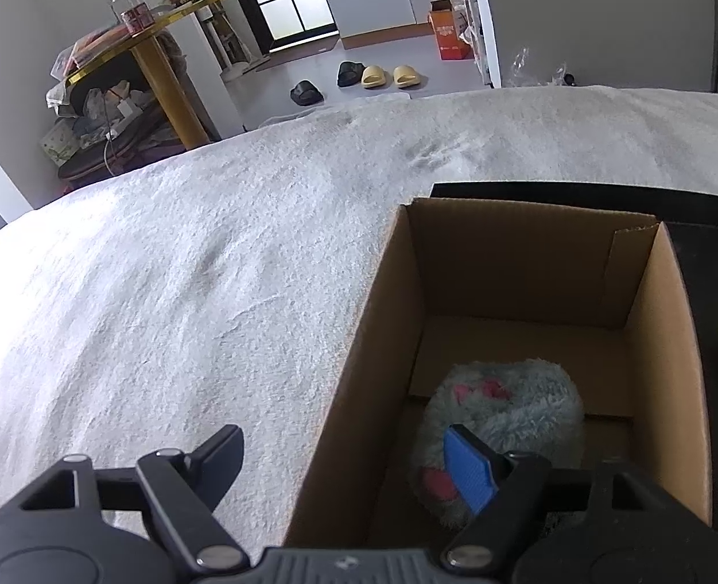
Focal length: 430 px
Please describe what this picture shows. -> A two-jawed gripper is positioned over an open cardboard box holding a fluffy object, beside a broad white fabric surface, with a room visible behind it.
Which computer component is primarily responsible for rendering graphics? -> The graphics processing unit (GPU)
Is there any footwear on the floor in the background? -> Yes, there is footwear on the floor in the background.
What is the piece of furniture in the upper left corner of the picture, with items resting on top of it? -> It is a table with a yellowish edge and leg.
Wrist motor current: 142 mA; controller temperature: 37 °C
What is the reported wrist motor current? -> 142 mA
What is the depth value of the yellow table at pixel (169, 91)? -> It's roughly 96.4 cm from the lens.
